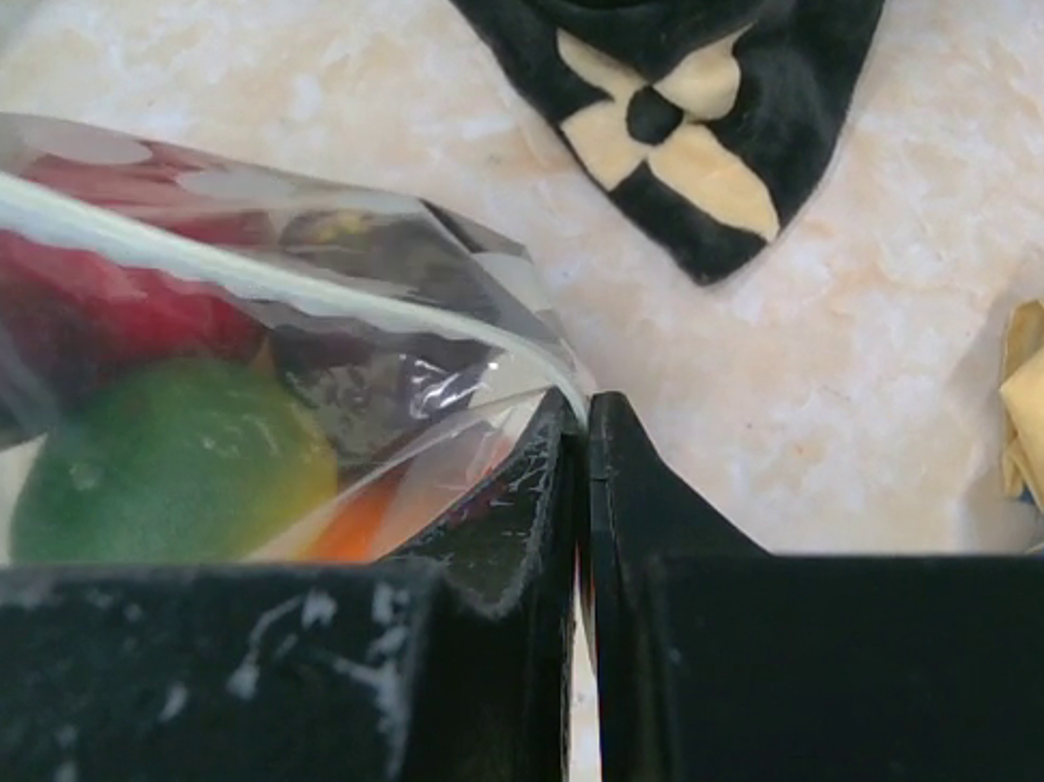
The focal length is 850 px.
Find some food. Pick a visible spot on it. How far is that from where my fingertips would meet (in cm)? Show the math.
Where the fingertips would meet: pixel (590, 407), depth ≈ 14.9 cm
Food: pixel (190, 462), depth ≈ 18.9 cm
Forward = object depth - fingertip depth = 18.9 - 14.9 = 4.0 cm
Right of the fingertips ≈ -9.2 cm
Down from the fingertips ≈ 1.8 cm
Straight-line distance = √(forward² + right² + down²) = √(4.0² + (-9.2)² + 1.8²) = 10.2 cm
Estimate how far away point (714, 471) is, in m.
0.347
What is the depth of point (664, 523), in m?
0.088
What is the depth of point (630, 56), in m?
0.373
